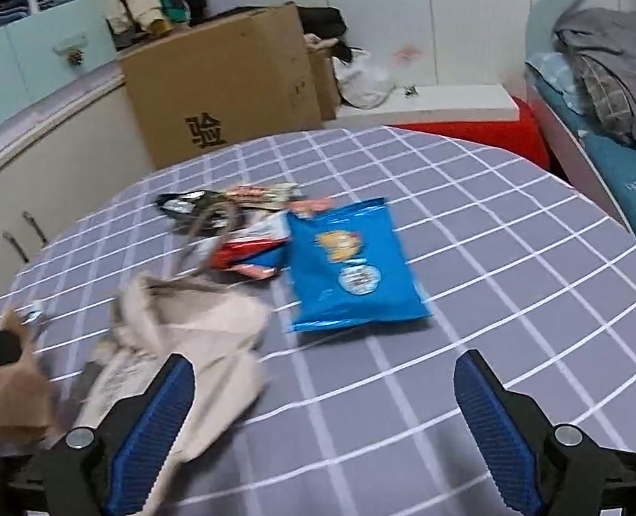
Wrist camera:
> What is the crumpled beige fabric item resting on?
The table with the checked cloth
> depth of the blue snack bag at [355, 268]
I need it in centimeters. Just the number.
21.2
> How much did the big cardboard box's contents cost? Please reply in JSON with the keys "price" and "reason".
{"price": null, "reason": "The photo doesn't show what is in the box or what it cost, so I can't tell."}
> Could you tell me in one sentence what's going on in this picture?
A robot gripper with blue-padded fingers is held over a table with a grey checked cloth, on which lie a blue packet, a beige cloth bag and a pile of colourful packages, with a cardboard box and other household things behind.
